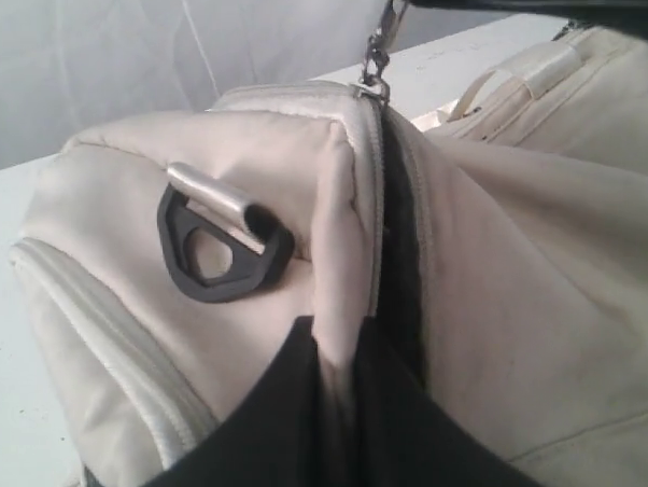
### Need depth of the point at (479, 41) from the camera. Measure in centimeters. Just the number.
59.2

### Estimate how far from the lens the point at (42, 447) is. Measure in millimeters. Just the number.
345

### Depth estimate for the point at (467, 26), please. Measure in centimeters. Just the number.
65.1

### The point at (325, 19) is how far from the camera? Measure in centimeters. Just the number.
57.8

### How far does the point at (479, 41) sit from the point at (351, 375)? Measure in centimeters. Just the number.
58.6

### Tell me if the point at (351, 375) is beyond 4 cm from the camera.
yes

